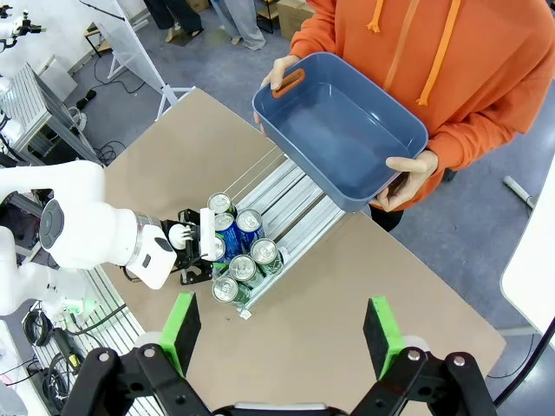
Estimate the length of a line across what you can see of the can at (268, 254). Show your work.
Actual span ≈ 4.8 cm
Opposite edges: (257, 263), (277, 249)
Span in pixels = sqrt((277 - 257)^2 + (263 - 249)^2) = 24 px
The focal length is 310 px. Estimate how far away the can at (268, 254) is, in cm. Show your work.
Depth = focal length * actual span / span in pixels = 310 * 4.8 / 24 = 62.0 cm
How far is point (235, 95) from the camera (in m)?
2.061
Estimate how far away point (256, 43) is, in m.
2.161
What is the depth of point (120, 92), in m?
2.270
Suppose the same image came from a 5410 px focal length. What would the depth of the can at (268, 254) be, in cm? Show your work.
Depth = focal length * actual span / span in pixels = 5410 * 4.8 / 24 = 1082.0 cm
